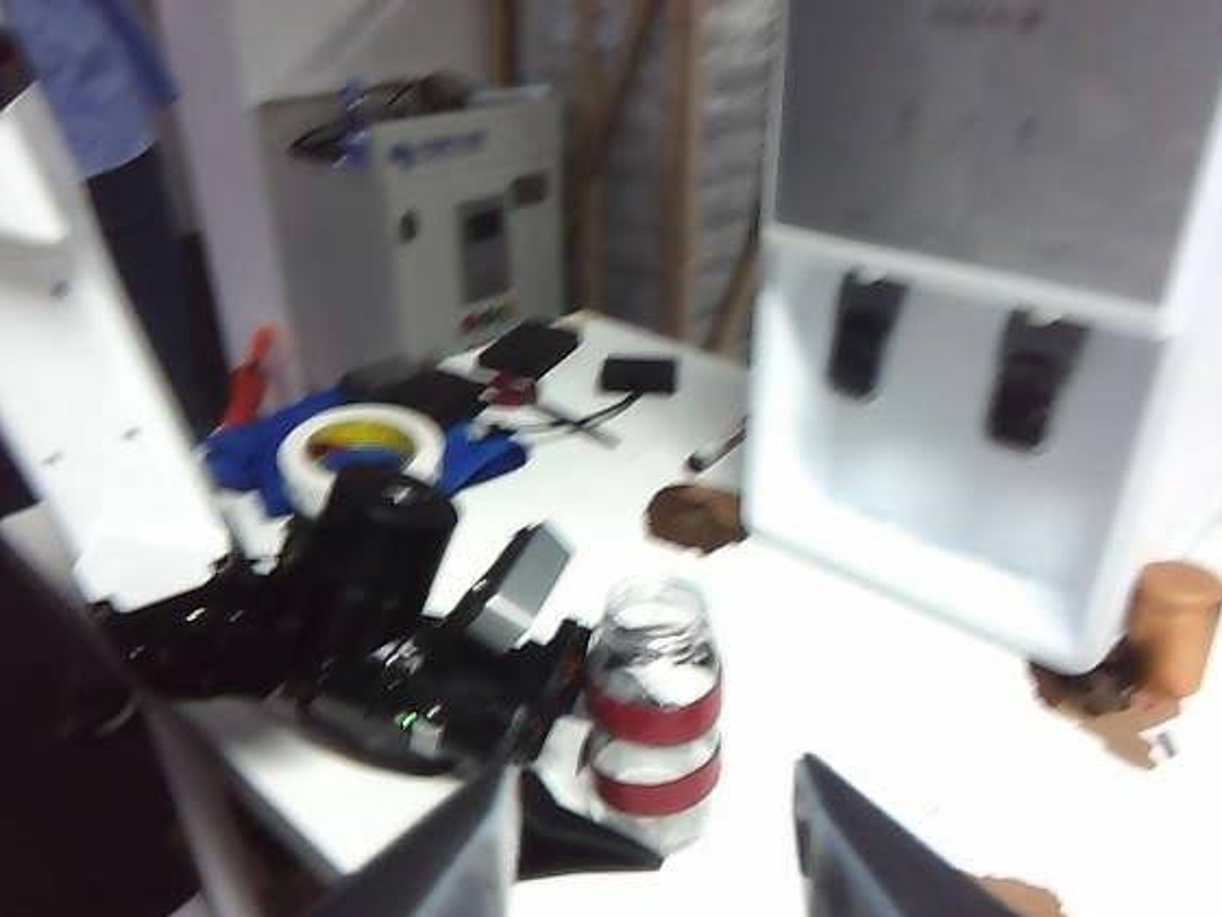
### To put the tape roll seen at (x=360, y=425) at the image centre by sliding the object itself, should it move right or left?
right

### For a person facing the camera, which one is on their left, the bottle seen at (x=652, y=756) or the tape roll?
the bottle

